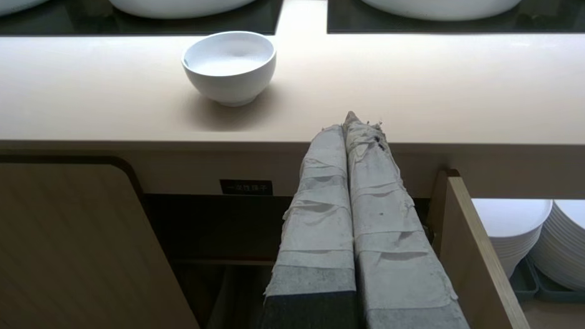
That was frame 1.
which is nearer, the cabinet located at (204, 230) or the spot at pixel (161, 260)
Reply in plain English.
It looks like the spot at pixel (161, 260) is nearer.
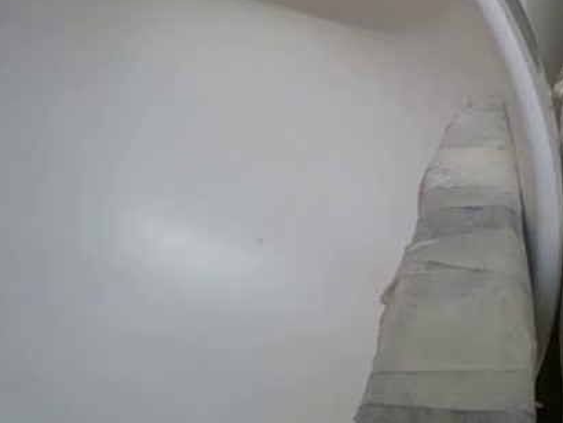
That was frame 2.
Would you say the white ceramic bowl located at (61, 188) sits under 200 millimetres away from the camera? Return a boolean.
true
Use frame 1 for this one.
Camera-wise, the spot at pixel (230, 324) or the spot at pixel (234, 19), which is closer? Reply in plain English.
The spot at pixel (234, 19) is in front.
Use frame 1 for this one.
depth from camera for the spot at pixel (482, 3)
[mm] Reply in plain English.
Looks like 618 millimetres.
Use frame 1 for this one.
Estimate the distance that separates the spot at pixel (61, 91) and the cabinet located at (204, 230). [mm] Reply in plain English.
Best guess: 384 millimetres.
